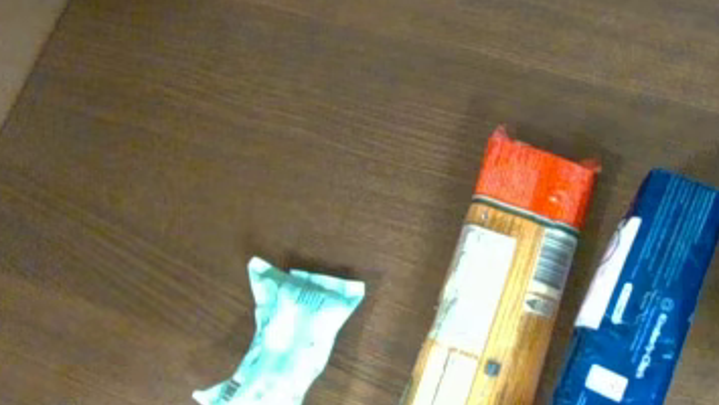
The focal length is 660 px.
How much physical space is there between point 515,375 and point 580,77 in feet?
0.768

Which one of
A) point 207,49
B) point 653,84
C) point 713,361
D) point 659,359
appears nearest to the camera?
point 659,359

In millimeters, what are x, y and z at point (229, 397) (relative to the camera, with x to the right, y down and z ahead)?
(-83, 128, 445)

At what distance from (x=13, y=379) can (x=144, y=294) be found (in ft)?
0.376

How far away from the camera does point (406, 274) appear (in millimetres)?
480

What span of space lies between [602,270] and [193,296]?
302 mm

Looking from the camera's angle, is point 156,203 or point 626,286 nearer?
point 626,286

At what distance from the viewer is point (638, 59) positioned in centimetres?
48.6

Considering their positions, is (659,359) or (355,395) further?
(355,395)

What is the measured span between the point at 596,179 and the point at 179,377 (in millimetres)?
337

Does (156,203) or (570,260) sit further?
(156,203)

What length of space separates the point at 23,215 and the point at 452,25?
1.246 ft

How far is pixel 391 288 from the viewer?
1.574 feet

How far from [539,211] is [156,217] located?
0.981 ft

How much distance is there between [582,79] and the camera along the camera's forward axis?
0.493 m

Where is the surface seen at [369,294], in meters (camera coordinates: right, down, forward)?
(0.009, 0.067, 0.482)

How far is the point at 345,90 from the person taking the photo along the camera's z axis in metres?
0.539

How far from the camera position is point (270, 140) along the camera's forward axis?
541 millimetres

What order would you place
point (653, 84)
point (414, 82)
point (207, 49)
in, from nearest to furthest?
point (653, 84) < point (414, 82) < point (207, 49)

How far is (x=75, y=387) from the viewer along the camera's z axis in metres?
0.516

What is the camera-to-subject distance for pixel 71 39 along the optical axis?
0.618m

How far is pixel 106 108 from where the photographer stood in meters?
0.587

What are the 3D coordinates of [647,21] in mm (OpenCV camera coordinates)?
(227, -144, 494)
